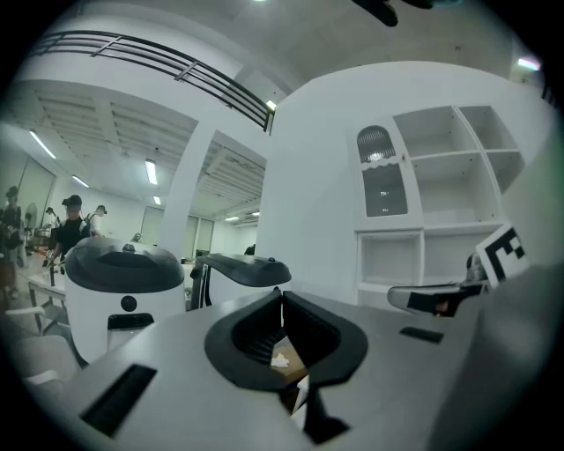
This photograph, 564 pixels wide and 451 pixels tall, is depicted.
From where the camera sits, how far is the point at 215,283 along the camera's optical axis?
2.087 ft

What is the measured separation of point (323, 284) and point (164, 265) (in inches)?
36.53

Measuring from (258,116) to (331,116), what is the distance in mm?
1420

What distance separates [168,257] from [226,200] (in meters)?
3.583

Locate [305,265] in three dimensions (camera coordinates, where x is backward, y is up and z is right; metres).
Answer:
(-1.021, -0.320, 0.190)

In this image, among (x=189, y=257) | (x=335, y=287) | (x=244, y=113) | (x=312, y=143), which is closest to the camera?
(x=335, y=287)

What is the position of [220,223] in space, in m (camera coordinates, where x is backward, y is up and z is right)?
(-5.814, 0.093, -2.788)

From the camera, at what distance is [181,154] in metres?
1.839

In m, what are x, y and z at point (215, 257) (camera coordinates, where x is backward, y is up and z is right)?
(-0.768, -0.202, -0.410)

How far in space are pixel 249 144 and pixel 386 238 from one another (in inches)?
67.50

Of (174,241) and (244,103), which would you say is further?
(244,103)

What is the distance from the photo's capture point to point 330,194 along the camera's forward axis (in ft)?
3.211

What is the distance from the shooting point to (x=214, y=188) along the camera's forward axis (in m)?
3.090

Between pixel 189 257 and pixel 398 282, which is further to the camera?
pixel 189 257

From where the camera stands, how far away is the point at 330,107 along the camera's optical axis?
111.1 cm

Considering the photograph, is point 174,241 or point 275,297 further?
point 174,241

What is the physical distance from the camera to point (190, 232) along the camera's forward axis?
17.131 ft

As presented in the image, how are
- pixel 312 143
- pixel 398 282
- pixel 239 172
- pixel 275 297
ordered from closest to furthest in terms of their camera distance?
pixel 275 297, pixel 398 282, pixel 312 143, pixel 239 172

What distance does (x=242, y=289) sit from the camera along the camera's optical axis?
1.931 feet

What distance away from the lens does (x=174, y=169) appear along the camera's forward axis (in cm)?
221.1

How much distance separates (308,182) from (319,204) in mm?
255

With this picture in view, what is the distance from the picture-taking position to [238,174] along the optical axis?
2.472 meters

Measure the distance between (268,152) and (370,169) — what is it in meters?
1.527
